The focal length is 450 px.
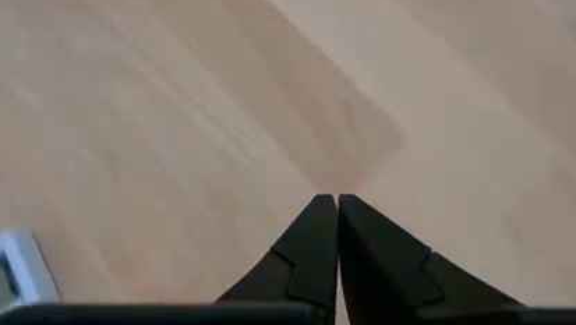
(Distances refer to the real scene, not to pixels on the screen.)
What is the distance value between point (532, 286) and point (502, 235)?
0.023 meters

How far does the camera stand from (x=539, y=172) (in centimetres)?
20.0

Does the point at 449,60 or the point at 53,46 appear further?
the point at 53,46

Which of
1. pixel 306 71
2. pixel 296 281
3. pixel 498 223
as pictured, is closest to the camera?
pixel 296 281

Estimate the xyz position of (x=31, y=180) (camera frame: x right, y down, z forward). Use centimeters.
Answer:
(-12.5, 0.9, 22.0)

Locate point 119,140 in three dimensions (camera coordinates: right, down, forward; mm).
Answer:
(-83, -11, 221)

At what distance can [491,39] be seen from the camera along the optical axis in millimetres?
216

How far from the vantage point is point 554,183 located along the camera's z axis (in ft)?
0.651

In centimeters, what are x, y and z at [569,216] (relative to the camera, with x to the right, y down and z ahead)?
(12.2, 2.3, 19.5)

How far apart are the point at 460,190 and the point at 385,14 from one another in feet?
0.309

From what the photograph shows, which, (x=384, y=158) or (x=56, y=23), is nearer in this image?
(x=384, y=158)

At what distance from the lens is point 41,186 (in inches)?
8.63

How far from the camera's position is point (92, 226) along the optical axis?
0.213 metres

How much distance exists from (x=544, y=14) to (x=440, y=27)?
5.1cm

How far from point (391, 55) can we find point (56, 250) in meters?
0.184

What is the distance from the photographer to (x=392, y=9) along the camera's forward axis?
0.224m

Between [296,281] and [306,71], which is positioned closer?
[296,281]

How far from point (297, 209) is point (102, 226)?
9.2cm

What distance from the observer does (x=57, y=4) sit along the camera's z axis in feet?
0.794

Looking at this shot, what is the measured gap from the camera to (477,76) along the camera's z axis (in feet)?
0.697

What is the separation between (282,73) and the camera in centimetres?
22.2

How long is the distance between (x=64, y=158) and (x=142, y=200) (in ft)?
0.153

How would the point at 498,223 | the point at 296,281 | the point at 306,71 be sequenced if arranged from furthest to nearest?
the point at 306,71, the point at 498,223, the point at 296,281
